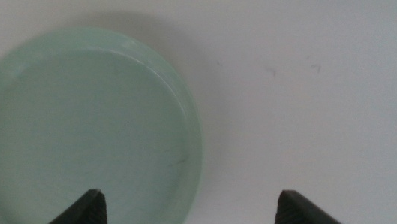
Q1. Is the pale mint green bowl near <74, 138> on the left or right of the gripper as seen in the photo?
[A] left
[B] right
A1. [A] left

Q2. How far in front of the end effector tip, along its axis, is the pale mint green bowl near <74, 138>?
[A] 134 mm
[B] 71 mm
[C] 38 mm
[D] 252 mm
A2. [A] 134 mm

